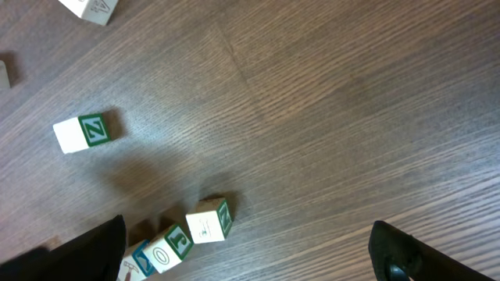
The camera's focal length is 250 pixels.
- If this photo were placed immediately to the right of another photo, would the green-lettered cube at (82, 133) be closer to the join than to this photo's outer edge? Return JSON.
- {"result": "yes"}
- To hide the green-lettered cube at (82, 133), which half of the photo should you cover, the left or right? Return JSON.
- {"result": "left"}
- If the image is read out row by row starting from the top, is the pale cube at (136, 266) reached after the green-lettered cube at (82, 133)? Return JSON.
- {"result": "yes"}
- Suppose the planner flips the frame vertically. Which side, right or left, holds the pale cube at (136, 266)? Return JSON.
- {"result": "left"}
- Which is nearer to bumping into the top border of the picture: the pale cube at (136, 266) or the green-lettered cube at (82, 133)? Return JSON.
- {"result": "the green-lettered cube"}
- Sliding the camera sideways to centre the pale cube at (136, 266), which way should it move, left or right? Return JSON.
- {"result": "left"}
